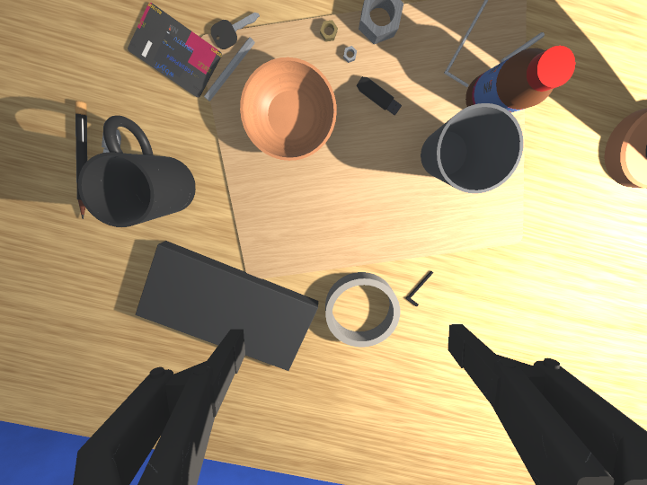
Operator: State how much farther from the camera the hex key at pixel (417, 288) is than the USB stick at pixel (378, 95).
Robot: roughly 2.5 inches
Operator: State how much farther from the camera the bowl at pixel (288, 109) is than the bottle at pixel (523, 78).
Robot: roughly 3.1 inches
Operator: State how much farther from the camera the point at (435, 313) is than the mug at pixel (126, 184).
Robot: roughly 2.9 inches
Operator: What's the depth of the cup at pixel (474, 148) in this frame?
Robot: roughly 13.2 inches
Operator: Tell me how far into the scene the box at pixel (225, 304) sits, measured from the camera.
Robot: roughly 14.8 inches
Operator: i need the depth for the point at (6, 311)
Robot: roughly 15.6 inches
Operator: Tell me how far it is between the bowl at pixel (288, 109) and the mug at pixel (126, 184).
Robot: roughly 7.6 inches
